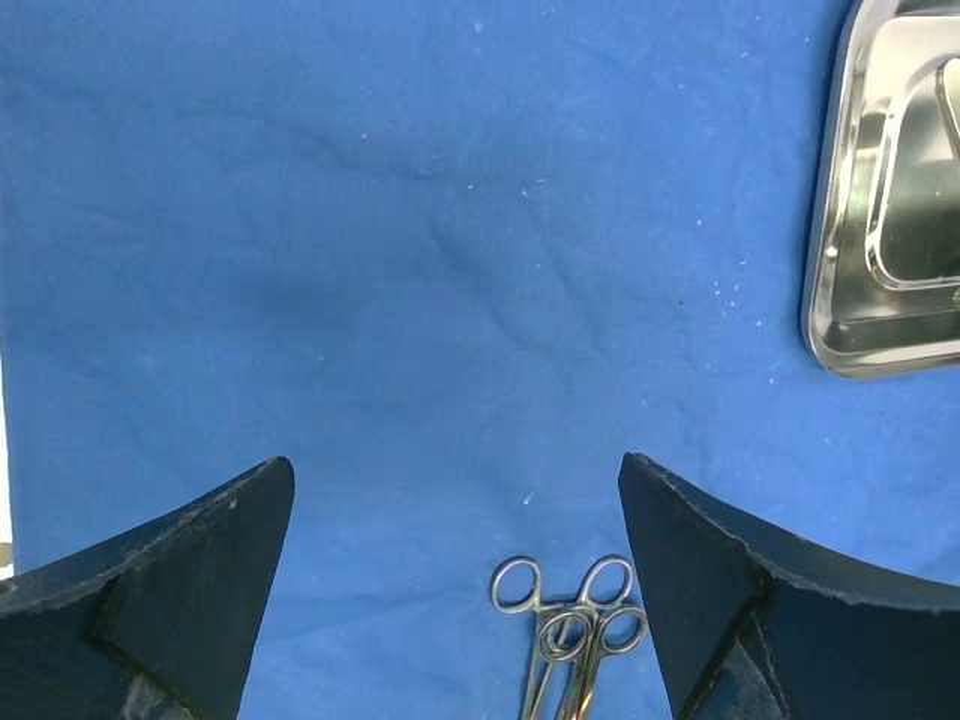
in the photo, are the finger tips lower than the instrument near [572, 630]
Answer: no
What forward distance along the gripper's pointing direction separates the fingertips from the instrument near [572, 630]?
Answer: 1.0cm
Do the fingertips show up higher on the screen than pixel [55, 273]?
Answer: no
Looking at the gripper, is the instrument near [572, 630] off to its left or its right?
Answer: right
